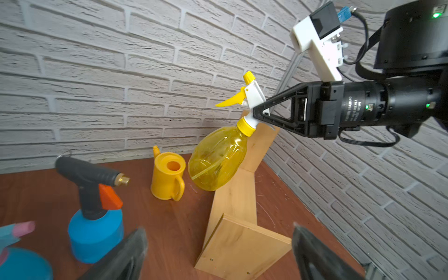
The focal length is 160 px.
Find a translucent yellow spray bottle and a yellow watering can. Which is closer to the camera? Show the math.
Translucent yellow spray bottle: pixel (218, 160), depth ~ 26.8 cm
Yellow watering can: pixel (167, 180), depth ~ 47.3 cm
Depths: 26.8 < 47.3
Closer to the camera: translucent yellow spray bottle
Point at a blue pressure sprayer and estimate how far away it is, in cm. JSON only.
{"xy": [96, 232], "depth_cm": 30.6}
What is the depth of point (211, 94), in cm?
67.0
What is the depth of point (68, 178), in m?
0.253
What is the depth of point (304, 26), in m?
0.189
